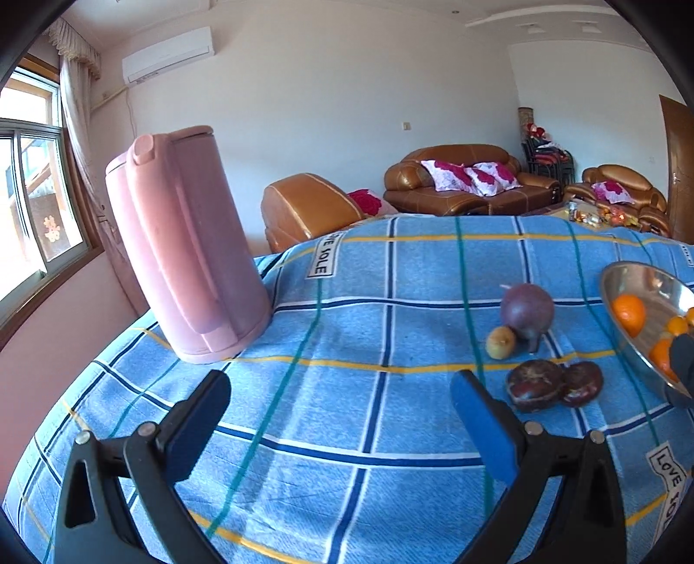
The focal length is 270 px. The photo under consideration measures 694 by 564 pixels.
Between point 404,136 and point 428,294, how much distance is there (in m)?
2.716

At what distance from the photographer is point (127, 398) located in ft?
0.656

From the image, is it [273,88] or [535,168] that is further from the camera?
[535,168]

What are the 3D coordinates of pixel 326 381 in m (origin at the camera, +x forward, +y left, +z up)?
(0.203, 0.010, -0.067)

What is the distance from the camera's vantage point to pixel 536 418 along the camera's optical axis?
13.0 cm

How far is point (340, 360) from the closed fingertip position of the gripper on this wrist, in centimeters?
9.2

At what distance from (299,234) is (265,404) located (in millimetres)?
1028

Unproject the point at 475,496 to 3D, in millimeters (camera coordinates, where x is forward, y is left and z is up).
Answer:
(103, -77, -113)

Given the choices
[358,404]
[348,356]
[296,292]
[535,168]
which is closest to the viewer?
[358,404]

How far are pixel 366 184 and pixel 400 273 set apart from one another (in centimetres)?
239.7

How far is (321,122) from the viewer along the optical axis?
201.5 cm

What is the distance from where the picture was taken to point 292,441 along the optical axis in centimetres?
16.2

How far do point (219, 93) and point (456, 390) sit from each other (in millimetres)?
2531

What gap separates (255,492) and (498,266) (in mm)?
300

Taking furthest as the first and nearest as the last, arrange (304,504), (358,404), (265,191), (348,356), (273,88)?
(273,88) > (265,191) > (348,356) > (358,404) > (304,504)

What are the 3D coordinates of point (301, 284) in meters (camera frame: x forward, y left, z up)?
(0.305, 0.043, 0.014)

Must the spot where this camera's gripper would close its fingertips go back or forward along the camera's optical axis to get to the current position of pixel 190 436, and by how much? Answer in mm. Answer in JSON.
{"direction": "back", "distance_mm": 63}

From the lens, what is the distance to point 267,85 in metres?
1.697

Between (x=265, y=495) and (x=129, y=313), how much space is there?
2181 mm

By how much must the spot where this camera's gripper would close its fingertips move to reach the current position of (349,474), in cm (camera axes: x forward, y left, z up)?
(0.5, -0.6, -7.4)

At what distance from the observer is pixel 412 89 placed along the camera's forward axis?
2125mm

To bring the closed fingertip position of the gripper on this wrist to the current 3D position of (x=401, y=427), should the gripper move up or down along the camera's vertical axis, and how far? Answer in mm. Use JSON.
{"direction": "down", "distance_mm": 52}

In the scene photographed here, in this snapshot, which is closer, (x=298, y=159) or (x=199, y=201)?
(x=199, y=201)

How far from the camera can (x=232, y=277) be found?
0.245m

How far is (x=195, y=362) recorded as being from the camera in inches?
10.00

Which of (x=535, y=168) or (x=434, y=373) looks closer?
(x=434, y=373)

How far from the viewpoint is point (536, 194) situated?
2063 mm
